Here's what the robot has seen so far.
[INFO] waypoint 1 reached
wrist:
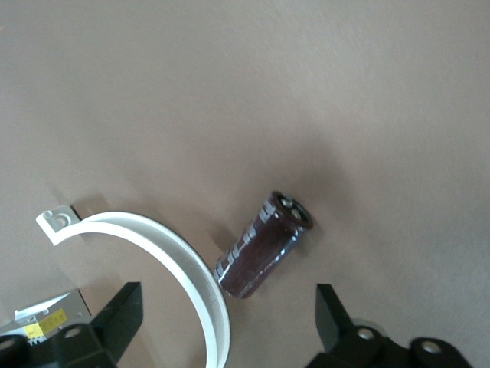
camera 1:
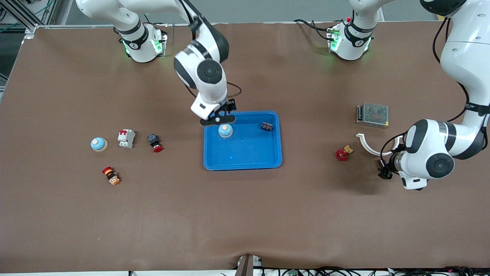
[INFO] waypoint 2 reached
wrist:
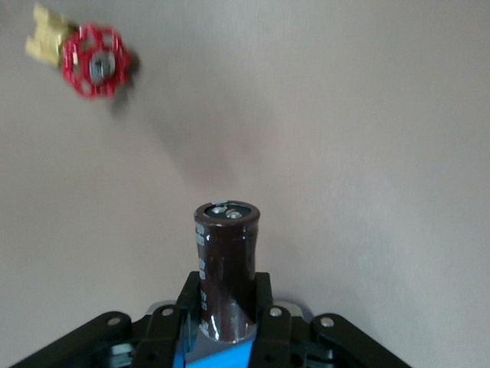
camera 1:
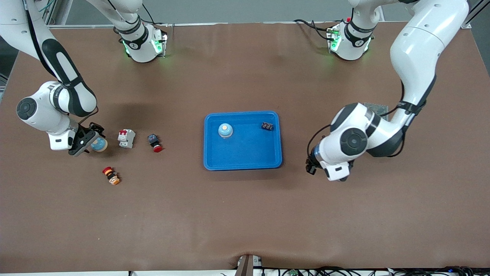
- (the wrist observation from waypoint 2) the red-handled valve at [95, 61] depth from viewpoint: 0.201 meters
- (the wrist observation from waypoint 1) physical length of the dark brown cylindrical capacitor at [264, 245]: 0.065 meters
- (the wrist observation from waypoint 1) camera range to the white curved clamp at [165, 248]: 0.191 meters
